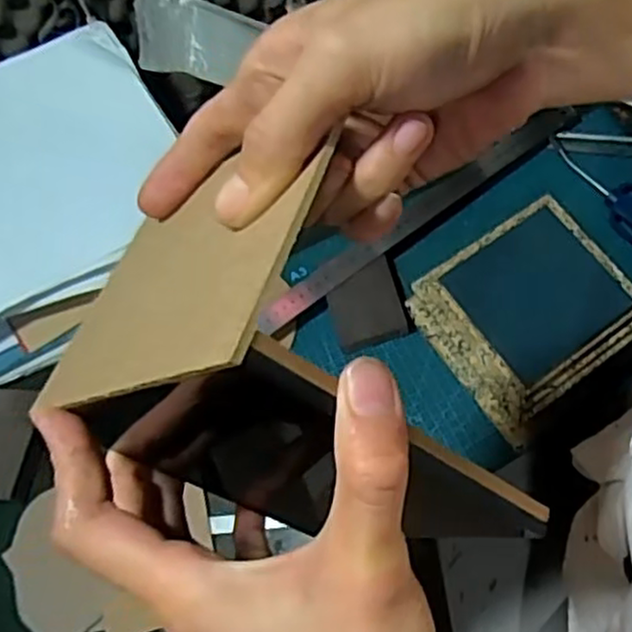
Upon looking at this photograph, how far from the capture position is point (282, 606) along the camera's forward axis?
0.678 feet

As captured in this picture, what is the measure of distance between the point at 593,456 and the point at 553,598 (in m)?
0.939

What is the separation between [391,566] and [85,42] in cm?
72.0

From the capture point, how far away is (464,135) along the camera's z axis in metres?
0.232

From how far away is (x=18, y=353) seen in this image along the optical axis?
78.7 cm

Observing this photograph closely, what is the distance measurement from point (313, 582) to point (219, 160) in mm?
154

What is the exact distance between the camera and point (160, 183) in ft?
0.926

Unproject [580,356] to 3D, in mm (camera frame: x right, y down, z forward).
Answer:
(240, 37, 590)

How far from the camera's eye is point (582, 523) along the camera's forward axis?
50.7 cm

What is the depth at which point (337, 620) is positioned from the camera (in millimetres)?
194

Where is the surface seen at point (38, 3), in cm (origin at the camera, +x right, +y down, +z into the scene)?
(-25.7, -31.2, 76.2)

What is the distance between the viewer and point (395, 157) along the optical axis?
21.0 cm

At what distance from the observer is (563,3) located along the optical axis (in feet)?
0.646

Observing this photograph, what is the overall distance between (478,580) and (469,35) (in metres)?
1.306

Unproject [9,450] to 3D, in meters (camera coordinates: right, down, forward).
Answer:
(-0.262, 0.120, 0.747)

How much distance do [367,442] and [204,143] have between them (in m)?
0.138

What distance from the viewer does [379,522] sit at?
188mm
